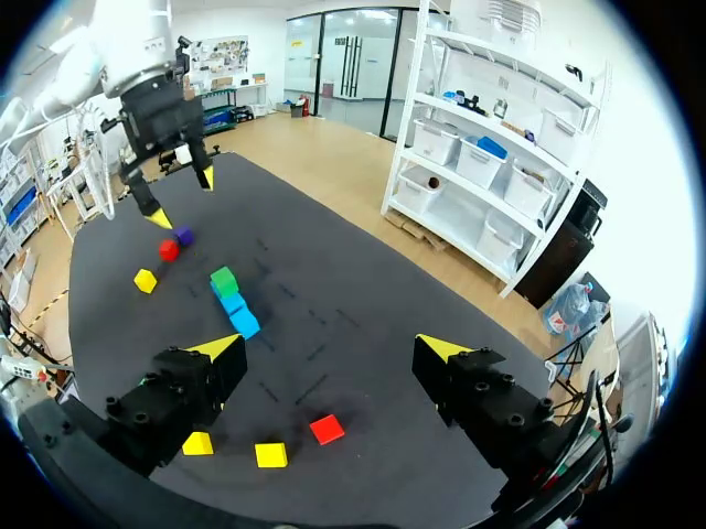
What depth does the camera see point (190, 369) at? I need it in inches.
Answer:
Point (190, 369) sits about 2.4 inches away.
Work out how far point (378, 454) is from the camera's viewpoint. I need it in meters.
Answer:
Its depth is about 0.211 meters.
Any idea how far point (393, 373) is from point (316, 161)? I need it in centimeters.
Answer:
That's roughly 240.3 centimeters.
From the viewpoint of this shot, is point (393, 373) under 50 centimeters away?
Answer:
yes
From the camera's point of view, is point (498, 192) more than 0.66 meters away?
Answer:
yes
